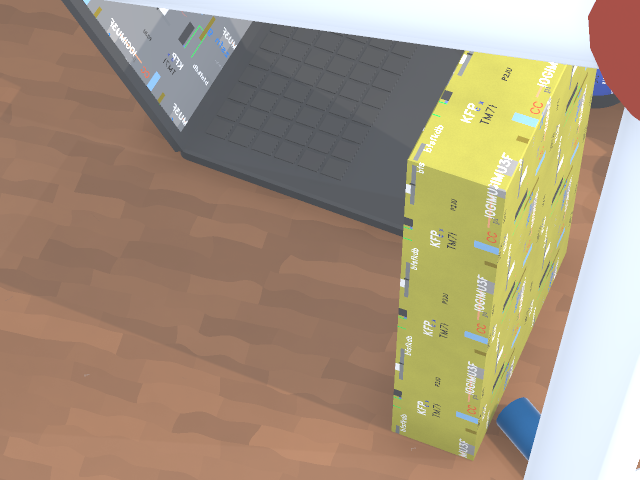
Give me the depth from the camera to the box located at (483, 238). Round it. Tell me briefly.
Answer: Its depth is about 1.2 metres.
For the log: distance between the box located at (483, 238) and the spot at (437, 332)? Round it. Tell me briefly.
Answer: Estimated: 0.1 metres.
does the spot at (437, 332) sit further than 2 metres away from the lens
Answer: No
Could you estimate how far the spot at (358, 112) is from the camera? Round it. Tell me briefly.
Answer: I'd say 1.5 metres.
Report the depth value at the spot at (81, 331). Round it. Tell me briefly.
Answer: Approximately 1.4 metres.
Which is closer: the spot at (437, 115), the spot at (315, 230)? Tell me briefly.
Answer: The spot at (437, 115) is closer to the camera.
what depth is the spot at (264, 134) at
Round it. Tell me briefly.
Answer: Depth: 1.5 metres.
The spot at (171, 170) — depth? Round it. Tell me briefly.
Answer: Estimated at 1.5 metres.
